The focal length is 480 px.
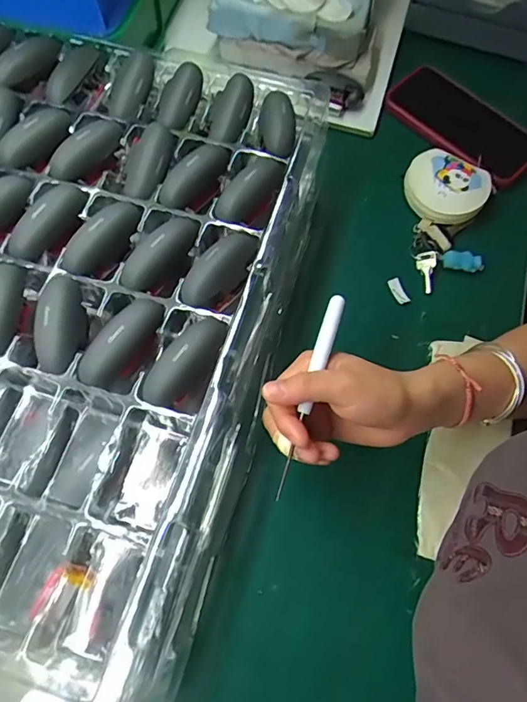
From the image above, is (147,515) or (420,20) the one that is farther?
(420,20)

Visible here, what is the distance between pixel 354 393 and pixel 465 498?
10.0 cm

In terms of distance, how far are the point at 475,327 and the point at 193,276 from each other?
0.273m

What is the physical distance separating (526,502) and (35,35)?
1.705ft

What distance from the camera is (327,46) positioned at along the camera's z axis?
495 millimetres

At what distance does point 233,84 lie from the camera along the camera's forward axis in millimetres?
391

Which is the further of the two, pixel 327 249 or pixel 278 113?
pixel 327 249

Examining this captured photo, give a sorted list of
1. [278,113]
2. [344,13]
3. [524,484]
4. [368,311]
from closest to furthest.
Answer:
[524,484]
[278,113]
[368,311]
[344,13]

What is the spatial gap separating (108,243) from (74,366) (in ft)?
0.310

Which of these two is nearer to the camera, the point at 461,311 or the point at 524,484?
the point at 524,484

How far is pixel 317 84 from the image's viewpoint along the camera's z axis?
50.3 centimetres

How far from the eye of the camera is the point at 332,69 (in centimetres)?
50.3

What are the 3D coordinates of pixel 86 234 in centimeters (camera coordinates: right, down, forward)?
(-12.1, -7.9, 32.9)

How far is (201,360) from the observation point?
312mm

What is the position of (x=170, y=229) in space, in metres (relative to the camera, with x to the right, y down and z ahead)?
(-0.064, -0.084, 0.331)

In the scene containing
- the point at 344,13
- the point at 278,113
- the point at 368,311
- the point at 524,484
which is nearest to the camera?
the point at 524,484

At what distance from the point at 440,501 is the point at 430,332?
147 mm

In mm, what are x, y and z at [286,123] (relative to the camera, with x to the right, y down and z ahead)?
(18, -176, 373)

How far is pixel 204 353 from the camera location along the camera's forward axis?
31.2cm

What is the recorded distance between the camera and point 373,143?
1.665 feet

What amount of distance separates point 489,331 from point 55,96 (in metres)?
0.422

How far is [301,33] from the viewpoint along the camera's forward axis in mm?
487

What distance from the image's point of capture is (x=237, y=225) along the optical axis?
34.4cm
